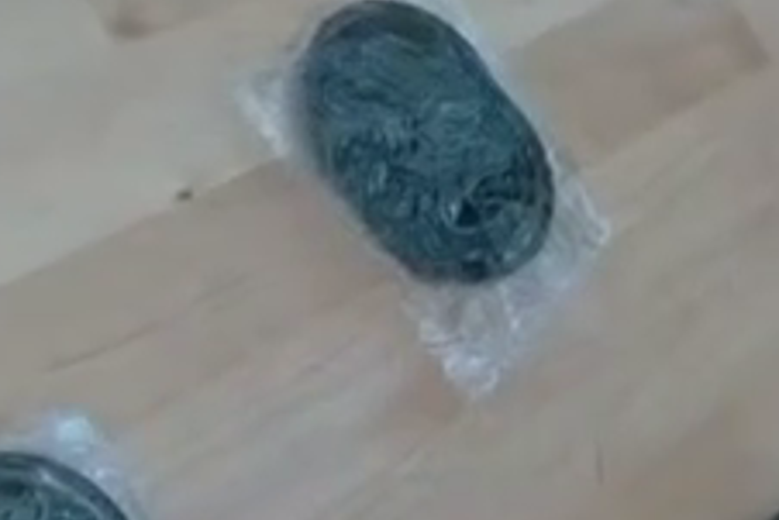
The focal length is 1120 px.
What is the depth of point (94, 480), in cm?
28.3
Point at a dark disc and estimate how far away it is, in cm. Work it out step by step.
Pixel: (425, 146)
Opposite edges: (324, 20), (518, 262)
Size in pixels = √((518 − 324)² + (262 − 20)²) = 310 px
Real size ≈ 9.6 cm
Distance = focal length × real size / size in pixels = 1120 × 9.6 / 310 = 34.7 cm
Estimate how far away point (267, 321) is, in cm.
31.5
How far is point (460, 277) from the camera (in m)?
0.34
